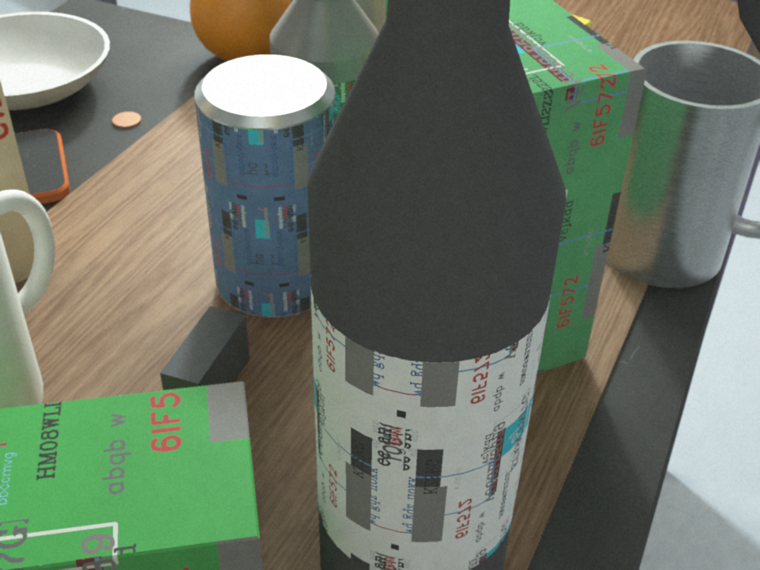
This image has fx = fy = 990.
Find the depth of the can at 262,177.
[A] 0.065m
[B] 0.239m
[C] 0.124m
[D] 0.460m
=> [D] 0.460m
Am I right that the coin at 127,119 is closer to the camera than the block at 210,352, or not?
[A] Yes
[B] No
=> [B] No
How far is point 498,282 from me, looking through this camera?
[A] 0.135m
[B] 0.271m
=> [B] 0.271m
